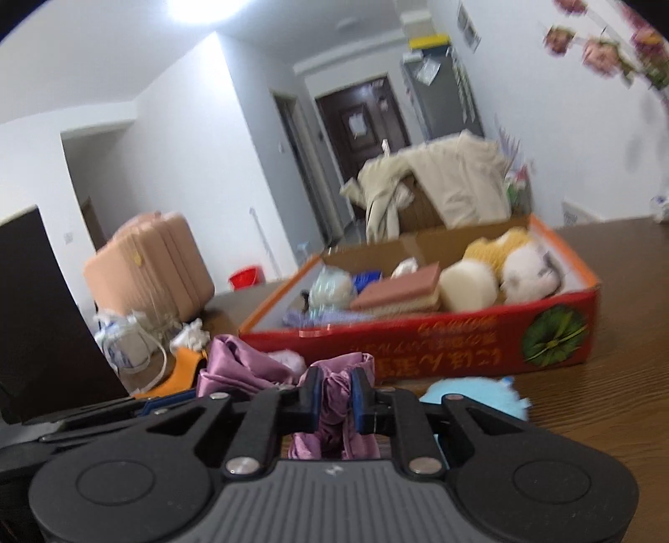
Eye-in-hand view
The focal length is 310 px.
Q1. What is the true 3D distance from point 85,177 to the beige coat at 439,188?
A1. 461cm.

Q2. Which sits in front relative to the camera, the beige coat at 439,188 or the pink suitcase at 151,262?
A2. The pink suitcase.

Q3. I'd like to know which is nearer the camera: point 444,277 or point 329,197.
A3. Point 444,277.

Q4. Compared to point 577,170, how much farther from the lens is point 314,124?
A4. 308cm.

Q5. Report the point-to-point distance between the pink suitcase at 151,262 and point 313,224.
A5. 304cm.

